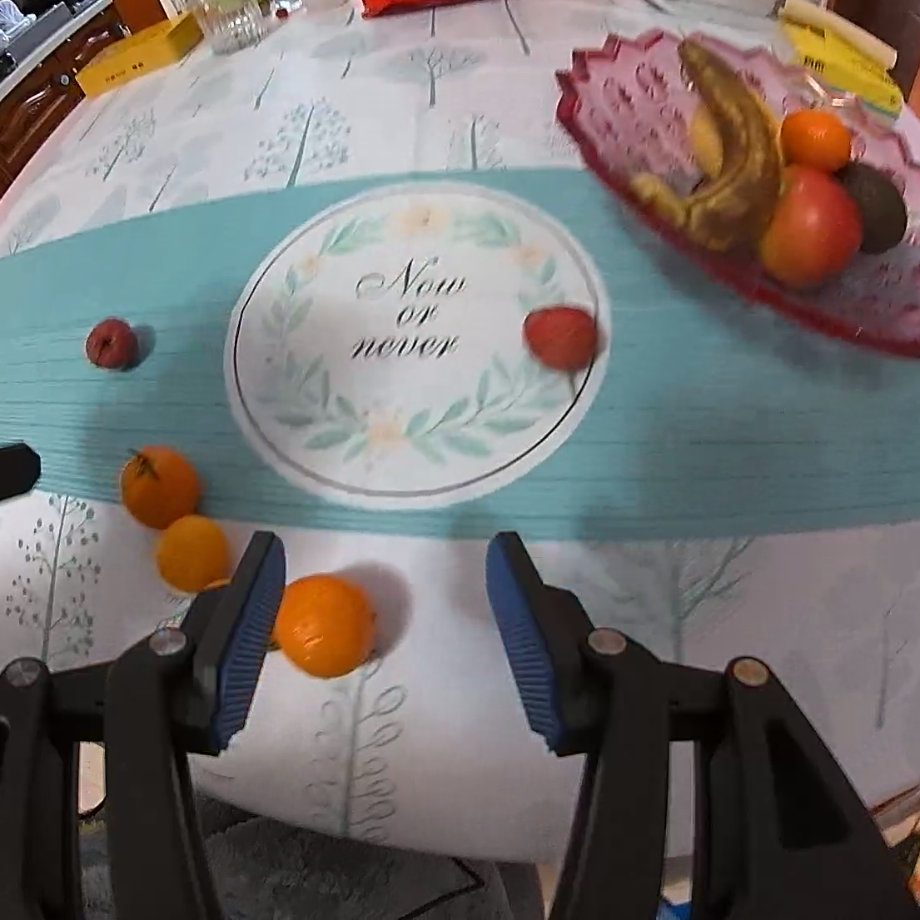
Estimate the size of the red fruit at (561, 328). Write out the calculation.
True size ≈ 2.8 cm
Edge pixels: (561, 305), (561, 370)
Apparent size = 370 - 305 = 65 px
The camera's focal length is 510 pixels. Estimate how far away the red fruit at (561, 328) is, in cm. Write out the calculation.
Depth = focal length * true size / apparent size = 510 * 2.8 / 65 = 22.0 cm
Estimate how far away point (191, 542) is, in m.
0.20
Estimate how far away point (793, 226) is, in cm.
17.3
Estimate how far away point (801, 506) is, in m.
0.17
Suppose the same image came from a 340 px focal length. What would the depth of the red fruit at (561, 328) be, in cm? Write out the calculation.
Depth = focal length * true size / apparent size = 340 * 2.8 / 65 = 14.6 cm
